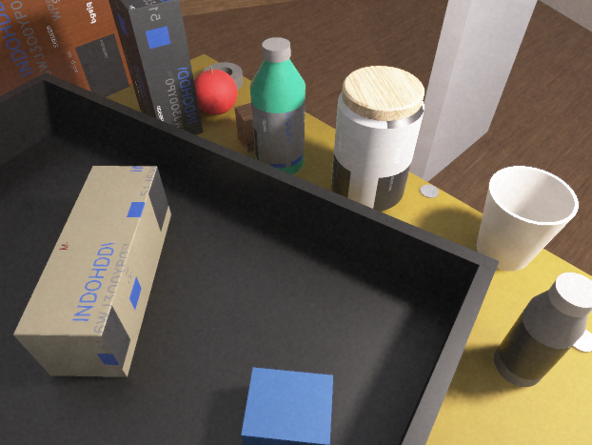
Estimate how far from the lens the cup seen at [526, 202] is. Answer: roughly 49.2 centimeters
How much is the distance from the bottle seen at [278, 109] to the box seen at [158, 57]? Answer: roughly 16.2 centimeters
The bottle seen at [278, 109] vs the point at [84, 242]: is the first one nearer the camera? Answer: no
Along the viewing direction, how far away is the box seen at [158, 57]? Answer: roughly 54.6 centimeters
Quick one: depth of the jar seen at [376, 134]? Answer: roughly 45.9 centimeters
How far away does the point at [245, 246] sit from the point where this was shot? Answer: roughly 50.9 centimeters
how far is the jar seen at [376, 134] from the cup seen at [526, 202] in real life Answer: roughly 18.1 centimeters
